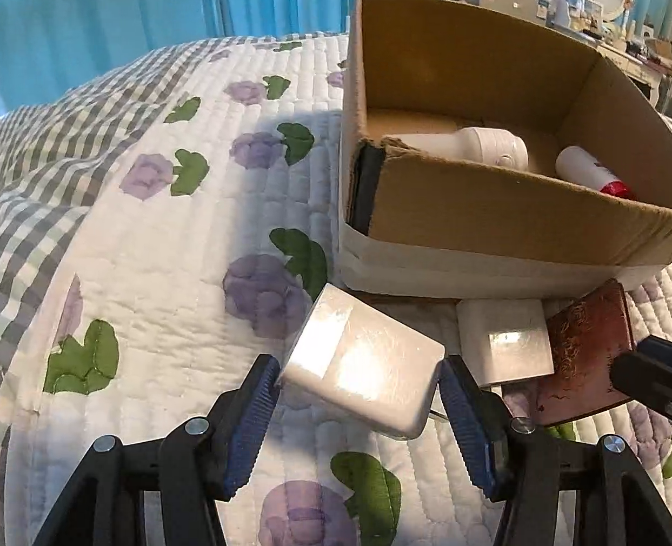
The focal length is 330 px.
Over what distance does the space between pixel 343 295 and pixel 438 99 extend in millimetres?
214

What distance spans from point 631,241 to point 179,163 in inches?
10.14

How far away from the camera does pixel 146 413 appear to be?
0.351ft

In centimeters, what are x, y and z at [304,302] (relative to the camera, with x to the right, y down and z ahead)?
(-1.5, 1.4, 16.3)

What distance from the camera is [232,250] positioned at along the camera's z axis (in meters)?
0.166

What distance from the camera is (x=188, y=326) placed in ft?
0.449

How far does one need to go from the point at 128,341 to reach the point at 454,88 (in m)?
0.279

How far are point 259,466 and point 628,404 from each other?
21.2 centimetres

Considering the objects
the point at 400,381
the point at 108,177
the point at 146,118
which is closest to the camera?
the point at 400,381

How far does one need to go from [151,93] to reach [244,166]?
6.55 inches

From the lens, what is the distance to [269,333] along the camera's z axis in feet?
0.488

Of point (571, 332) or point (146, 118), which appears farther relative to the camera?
point (146, 118)

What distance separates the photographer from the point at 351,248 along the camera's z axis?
130 mm

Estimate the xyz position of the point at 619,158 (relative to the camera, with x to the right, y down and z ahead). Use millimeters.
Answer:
(215, -90, 174)

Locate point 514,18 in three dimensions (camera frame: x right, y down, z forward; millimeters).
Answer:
(127, -190, 164)

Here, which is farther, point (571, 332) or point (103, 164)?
point (103, 164)

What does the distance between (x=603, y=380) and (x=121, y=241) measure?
0.241 metres

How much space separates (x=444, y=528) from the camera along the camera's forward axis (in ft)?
0.348

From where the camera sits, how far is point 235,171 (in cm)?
20.2

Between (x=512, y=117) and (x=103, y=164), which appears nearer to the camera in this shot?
(x=103, y=164)

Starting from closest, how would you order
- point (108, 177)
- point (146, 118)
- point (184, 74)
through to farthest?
point (108, 177)
point (146, 118)
point (184, 74)

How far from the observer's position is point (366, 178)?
93 mm

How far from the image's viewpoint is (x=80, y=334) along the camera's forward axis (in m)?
0.104
